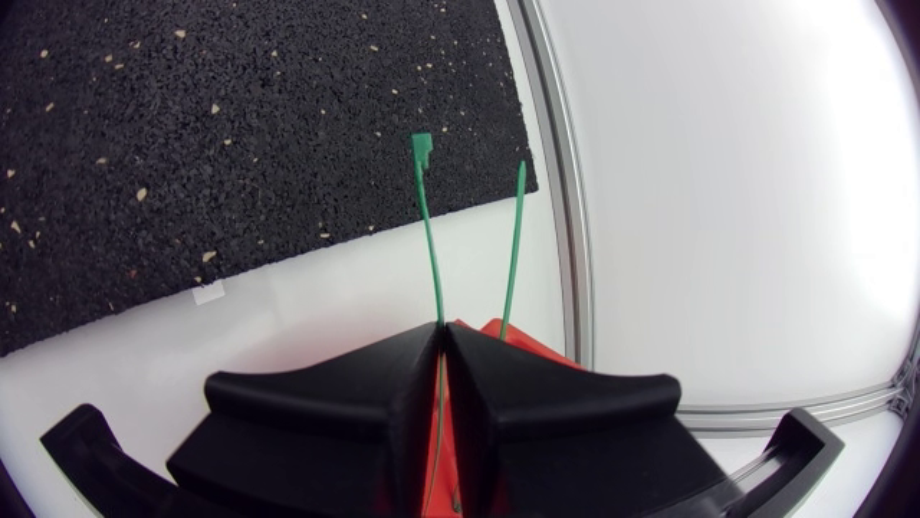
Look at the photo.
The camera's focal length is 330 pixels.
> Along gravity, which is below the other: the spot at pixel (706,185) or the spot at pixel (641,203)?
the spot at pixel (641,203)
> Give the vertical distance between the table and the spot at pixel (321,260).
0.0 cm
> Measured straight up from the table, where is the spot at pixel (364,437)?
11.7 cm
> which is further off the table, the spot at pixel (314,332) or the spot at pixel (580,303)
the spot at pixel (580,303)
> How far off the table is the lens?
14.9 cm
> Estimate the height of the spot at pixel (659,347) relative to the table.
14.2 cm
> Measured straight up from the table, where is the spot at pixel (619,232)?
7.9 cm
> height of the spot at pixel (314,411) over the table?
11.2 cm
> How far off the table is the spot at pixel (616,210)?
7.7 cm
